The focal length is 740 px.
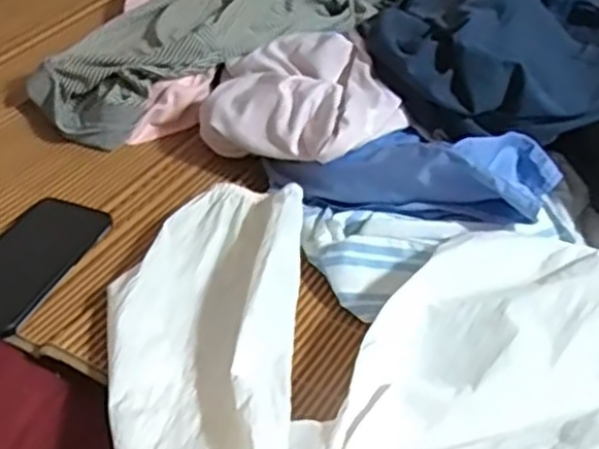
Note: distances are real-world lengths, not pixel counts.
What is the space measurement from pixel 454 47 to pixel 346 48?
115mm

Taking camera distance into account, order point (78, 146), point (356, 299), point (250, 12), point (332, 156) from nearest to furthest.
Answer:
point (356, 299) → point (332, 156) → point (78, 146) → point (250, 12)

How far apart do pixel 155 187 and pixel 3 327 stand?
0.681 feet

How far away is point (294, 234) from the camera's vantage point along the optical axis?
2.004ft

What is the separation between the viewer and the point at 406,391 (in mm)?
515

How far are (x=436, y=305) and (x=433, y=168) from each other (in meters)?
0.115

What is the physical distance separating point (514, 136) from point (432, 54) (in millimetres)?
105

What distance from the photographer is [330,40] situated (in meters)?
0.741

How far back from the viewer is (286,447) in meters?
0.441

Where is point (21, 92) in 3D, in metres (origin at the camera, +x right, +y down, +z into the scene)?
(-0.304, -0.145, 0.802)

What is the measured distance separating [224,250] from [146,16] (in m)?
0.380

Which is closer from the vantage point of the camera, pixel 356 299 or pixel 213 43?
pixel 356 299

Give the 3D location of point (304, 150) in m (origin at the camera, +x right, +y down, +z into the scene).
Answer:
(0.004, -0.066, 0.667)

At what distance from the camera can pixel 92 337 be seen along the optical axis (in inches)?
21.77

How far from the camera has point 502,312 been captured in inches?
21.44

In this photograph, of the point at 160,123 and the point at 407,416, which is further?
the point at 160,123

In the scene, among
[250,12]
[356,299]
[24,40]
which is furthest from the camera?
[24,40]

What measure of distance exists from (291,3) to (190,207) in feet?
1.115

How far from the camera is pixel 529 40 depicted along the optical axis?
27.19 inches

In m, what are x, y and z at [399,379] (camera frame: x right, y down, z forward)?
(0.069, 0.108, 0.515)

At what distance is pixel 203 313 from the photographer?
572 mm

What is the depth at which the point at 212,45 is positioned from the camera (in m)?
0.794
